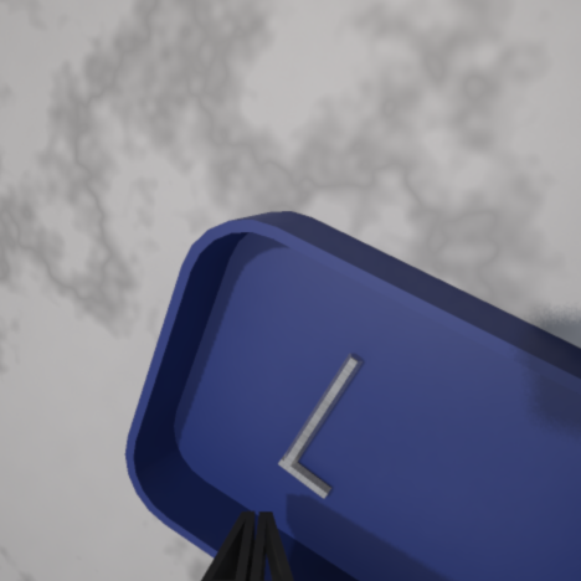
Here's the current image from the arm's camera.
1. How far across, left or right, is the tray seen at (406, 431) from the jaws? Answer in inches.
1.6 inches right, more or less.
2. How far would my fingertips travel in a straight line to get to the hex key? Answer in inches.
The gap is 1.2 inches.
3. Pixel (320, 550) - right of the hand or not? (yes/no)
yes
